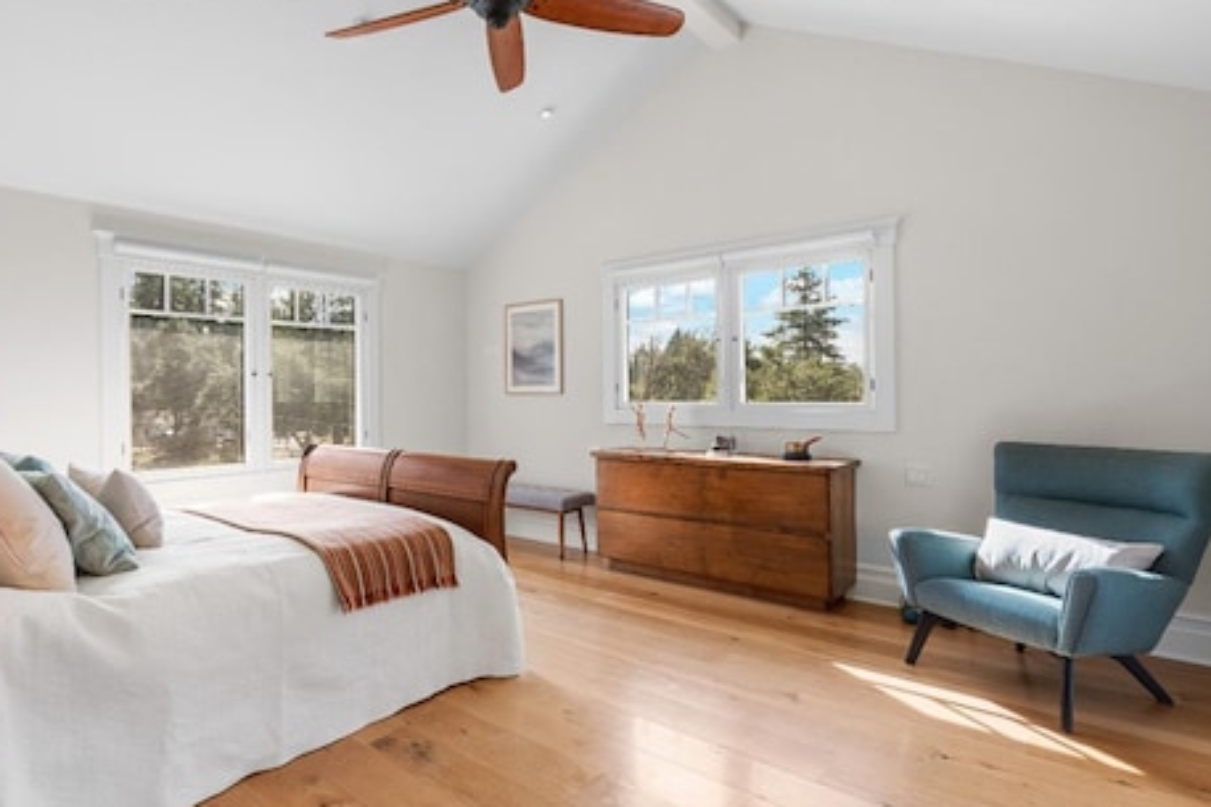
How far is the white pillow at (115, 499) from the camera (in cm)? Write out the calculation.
Endpoints: (75, 465), (153, 548)
True size ≈ 39.2 cm
Size in pixels = √((153 - 75)² + (548 - 465)²) = 114 px
Focal length ≈ 710 px
Distance = focal length · true size / size in pixels = 710 · 39.2 / 114 = 244.1 cm
